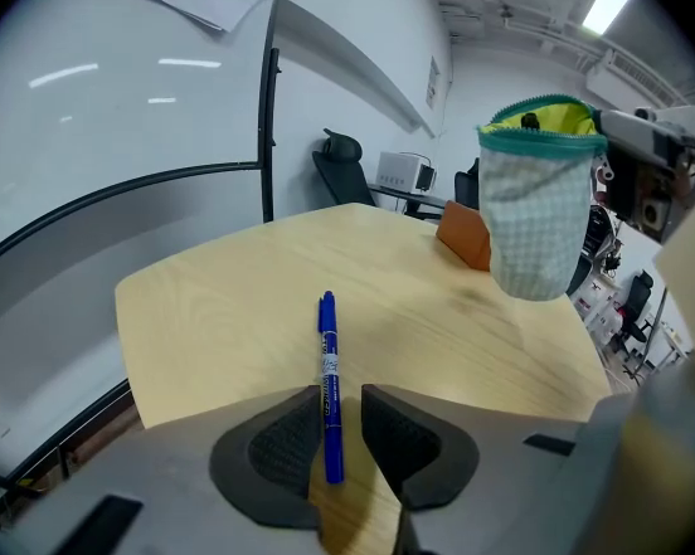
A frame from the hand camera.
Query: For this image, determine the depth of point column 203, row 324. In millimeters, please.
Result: 133
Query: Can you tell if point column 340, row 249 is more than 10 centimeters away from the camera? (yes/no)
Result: Yes.
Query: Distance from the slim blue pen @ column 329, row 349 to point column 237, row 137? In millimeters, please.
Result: 508
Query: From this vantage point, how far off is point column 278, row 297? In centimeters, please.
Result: 17.4
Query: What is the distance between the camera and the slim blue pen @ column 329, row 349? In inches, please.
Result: 4.8
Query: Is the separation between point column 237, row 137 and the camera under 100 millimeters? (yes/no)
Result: No.
